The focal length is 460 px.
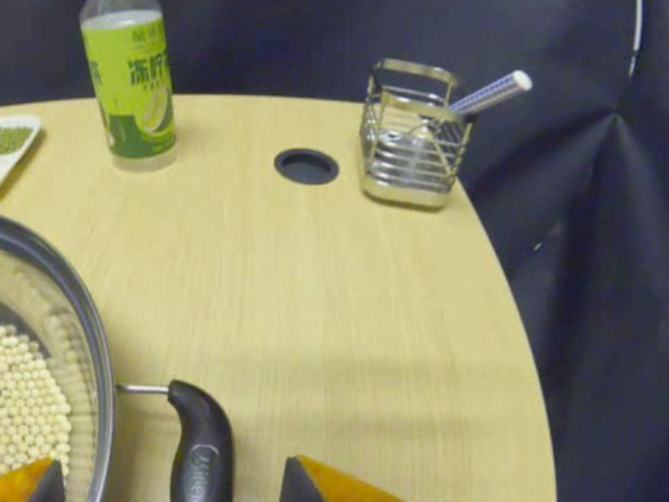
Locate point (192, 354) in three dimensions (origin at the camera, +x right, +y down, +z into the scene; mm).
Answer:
(-78, 66, 234)

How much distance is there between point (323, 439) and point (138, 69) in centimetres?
30.4

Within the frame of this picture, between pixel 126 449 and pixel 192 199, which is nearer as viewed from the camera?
pixel 126 449

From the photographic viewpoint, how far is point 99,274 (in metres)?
0.27

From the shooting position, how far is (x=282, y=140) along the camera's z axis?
1.396 ft

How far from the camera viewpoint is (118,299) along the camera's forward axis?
252 mm

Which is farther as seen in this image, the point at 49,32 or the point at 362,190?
the point at 49,32

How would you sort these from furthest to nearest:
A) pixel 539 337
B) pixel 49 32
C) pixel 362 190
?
pixel 539 337, pixel 49 32, pixel 362 190

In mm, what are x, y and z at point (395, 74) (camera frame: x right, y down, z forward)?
(66, -174, 372)

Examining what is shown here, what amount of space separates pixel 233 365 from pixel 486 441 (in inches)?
6.15

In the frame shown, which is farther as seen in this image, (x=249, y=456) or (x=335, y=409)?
(x=335, y=409)

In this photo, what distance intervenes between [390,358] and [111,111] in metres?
0.29

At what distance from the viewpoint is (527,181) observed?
0.75 metres

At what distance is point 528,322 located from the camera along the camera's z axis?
0.89 m

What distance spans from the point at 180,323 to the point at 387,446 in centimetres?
14.3

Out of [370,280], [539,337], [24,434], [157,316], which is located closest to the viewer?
[24,434]

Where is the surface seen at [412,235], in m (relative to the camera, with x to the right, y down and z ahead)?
(0.062, -0.014, 0.346)

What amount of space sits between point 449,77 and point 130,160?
0.29m

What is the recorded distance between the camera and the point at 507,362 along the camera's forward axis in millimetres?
271

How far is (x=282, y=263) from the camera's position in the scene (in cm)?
30.0

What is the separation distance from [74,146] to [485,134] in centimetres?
58.7

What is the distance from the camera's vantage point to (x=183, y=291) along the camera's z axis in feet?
0.88

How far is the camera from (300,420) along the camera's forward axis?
0.22 metres
